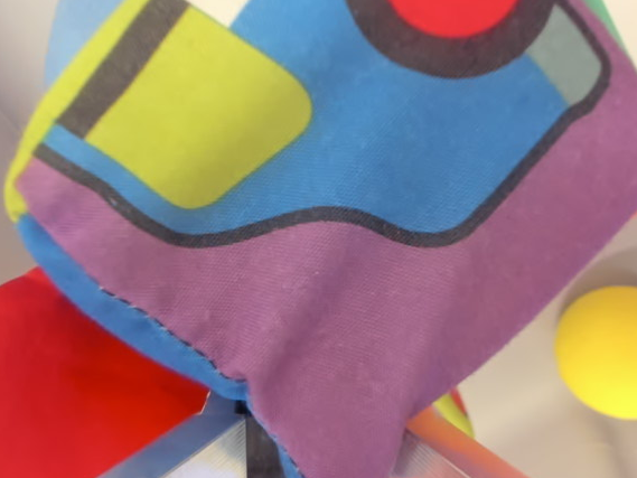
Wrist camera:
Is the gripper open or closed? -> Can't tell, the fabric hides it
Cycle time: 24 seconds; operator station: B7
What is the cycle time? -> The cycle time is 24 seconds.
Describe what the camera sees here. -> A piece of colorful printed fabric fills most of the view, with purple, blue, yellow-green and red areas and dark outlines. Something bright red is at the lower left, and a round yellow object is at the right edge. The background is pale and blurry.
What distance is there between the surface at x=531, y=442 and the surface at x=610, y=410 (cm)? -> 7cm
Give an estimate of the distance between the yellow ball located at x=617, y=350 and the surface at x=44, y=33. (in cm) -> 29cm
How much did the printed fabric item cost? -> The photo doesn't show what it cost.
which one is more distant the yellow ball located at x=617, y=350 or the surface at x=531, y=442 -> The surface at x=531, y=442
